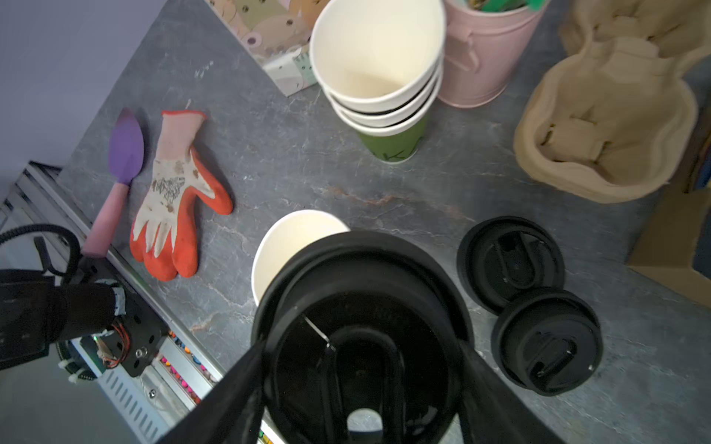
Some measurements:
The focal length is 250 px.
Input: At what distance from the camera does pixel (x=340, y=17) appear in centimetres?
Output: That's 16 cm.
Input: Quick one: depth of pixel (x=403, y=180) in centimetres?
Output: It's 29 cm away.
Input: Depth reading at pixel (x=488, y=209) in centimetres?
Output: The depth is 26 cm.
Input: is pixel (x=362, y=108) further away than 30 cm from cam
Reply YES or NO.
Output: NO
